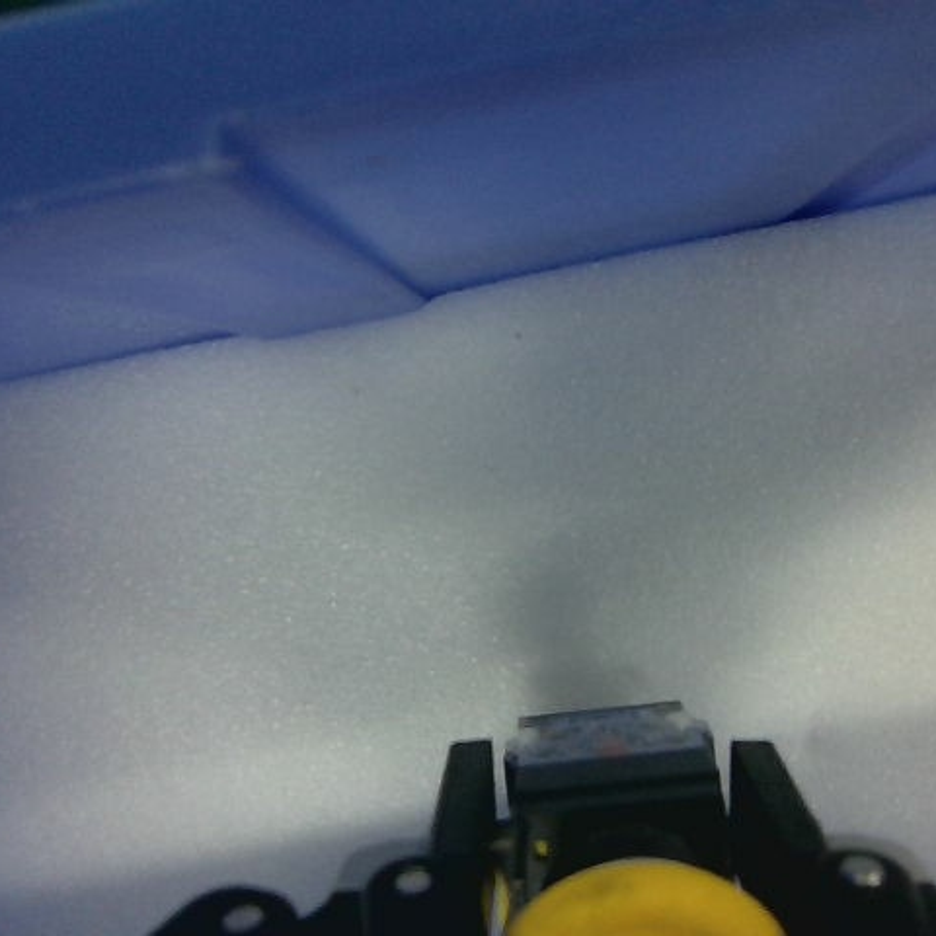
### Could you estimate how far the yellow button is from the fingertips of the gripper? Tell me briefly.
It measures 4.4 centimeters.

